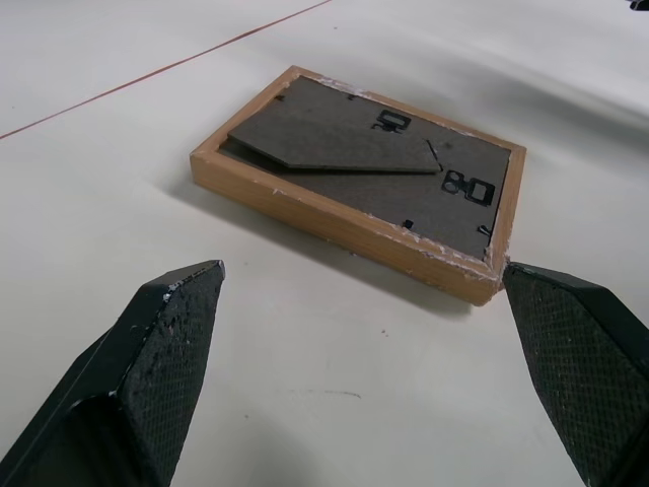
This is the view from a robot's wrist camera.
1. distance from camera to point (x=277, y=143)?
approx. 20.8 cm
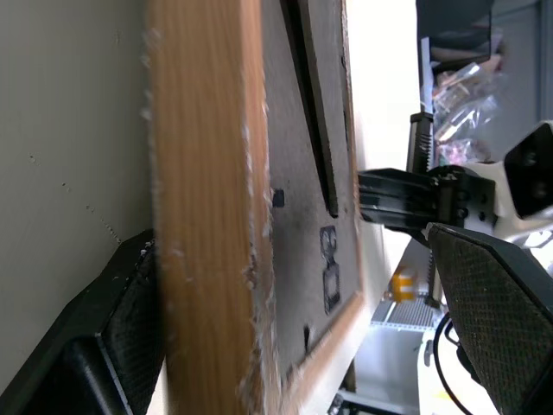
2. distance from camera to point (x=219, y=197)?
approx. 6.2 cm
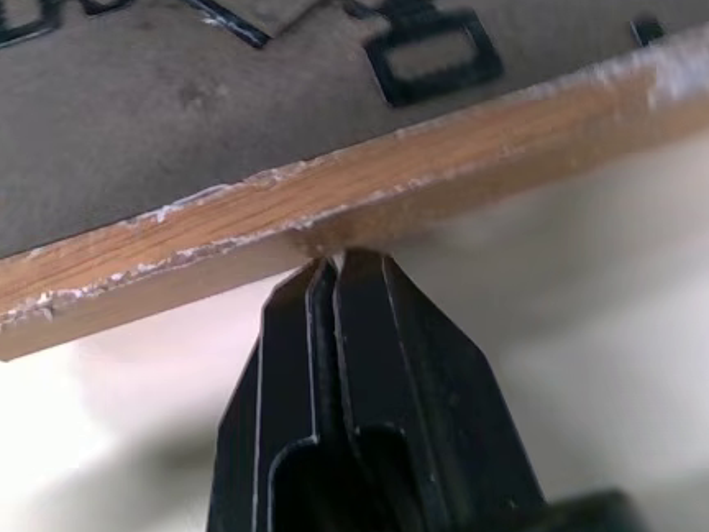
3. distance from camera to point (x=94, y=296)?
approx. 8.9 cm
